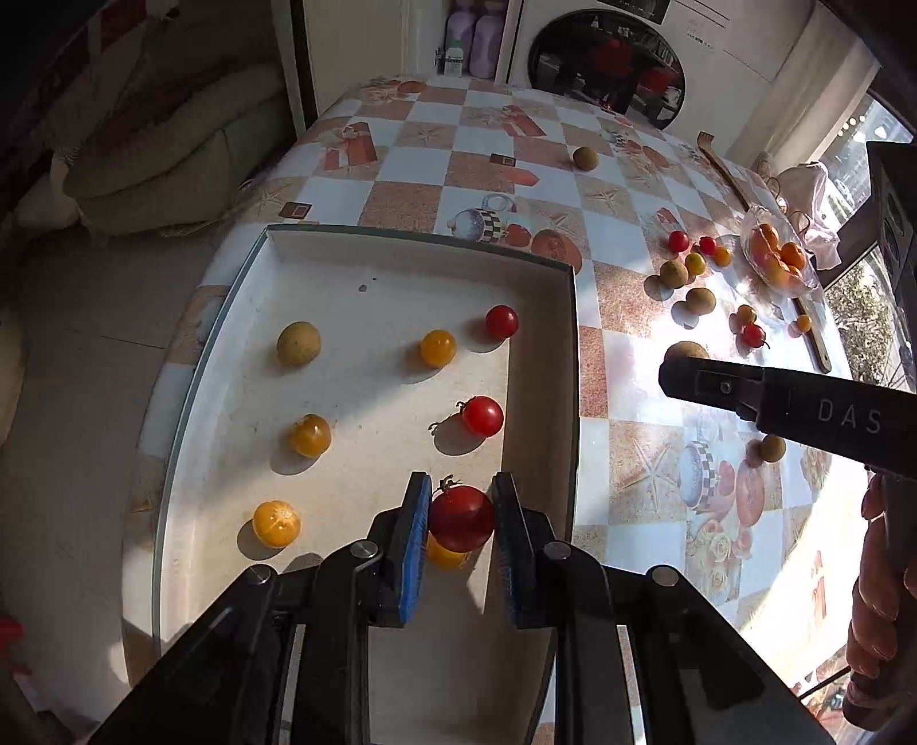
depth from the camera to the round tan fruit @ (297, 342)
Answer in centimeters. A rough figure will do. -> Close to 18 centimeters.
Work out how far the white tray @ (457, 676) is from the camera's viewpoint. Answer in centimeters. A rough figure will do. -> 15 centimeters, roughly.
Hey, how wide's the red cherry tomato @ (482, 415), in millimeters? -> Around 20 millimeters, I'd say.
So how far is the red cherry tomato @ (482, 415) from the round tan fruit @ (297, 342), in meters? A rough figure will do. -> Close to 0.11 meters.
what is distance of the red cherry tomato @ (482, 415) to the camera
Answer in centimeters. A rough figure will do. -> I'd say 18 centimeters.
